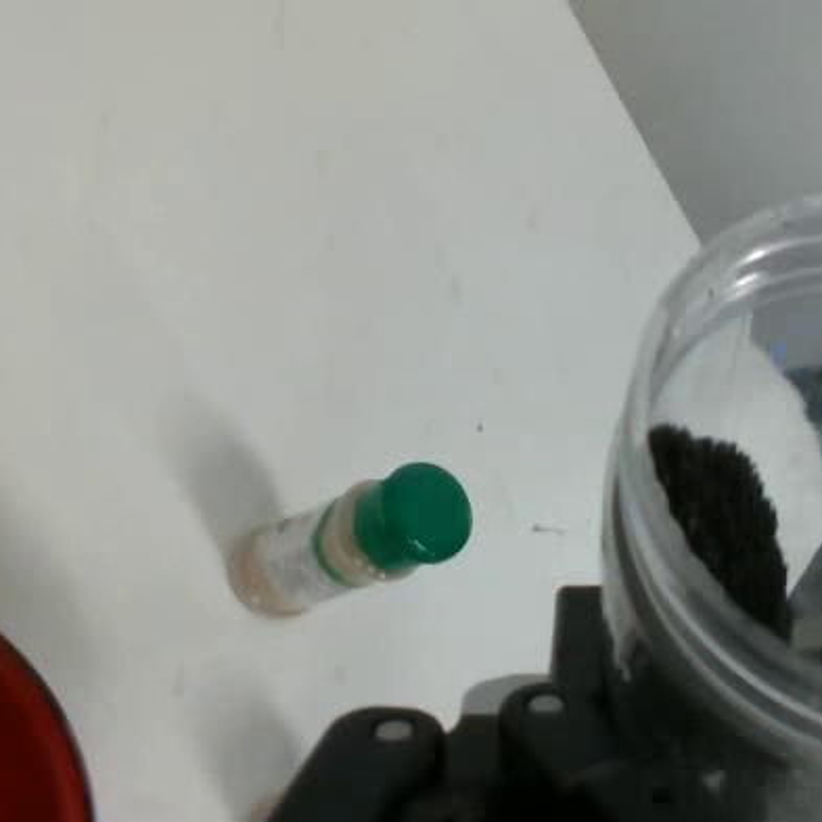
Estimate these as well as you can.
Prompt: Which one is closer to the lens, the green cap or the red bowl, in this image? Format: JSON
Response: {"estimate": "red bowl"}

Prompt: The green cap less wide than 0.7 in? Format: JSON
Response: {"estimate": false}

